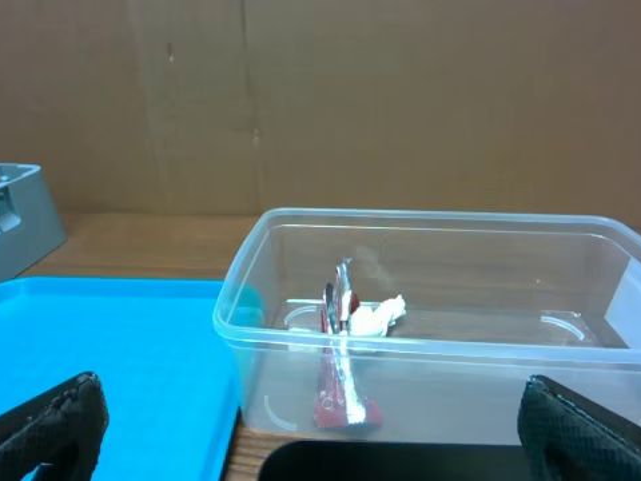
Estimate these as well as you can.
Q: if the hand moves 0.3 m straight ahead, does it still fall short of the wrapper at pixel (341, 362)
True or false?
A: False.
Q: hmm, the wrapper at pixel (341, 362)... left of my hand or right?
A: Right.
